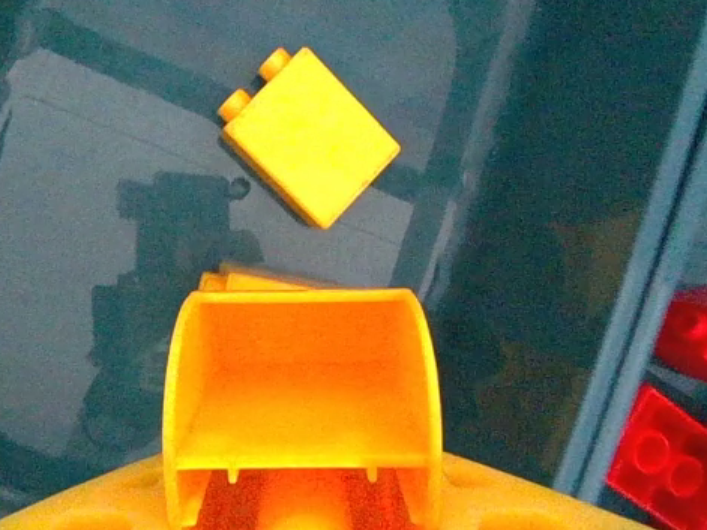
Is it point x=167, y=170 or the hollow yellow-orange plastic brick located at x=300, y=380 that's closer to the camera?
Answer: the hollow yellow-orange plastic brick located at x=300, y=380
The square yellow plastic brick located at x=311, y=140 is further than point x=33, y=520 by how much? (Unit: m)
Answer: about 0.091 meters
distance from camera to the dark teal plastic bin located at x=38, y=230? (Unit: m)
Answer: about 0.155 meters
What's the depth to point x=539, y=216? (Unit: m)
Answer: about 0.164 meters
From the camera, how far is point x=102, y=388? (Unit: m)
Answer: about 0.163 meters
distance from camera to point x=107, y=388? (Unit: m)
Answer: about 0.164 meters
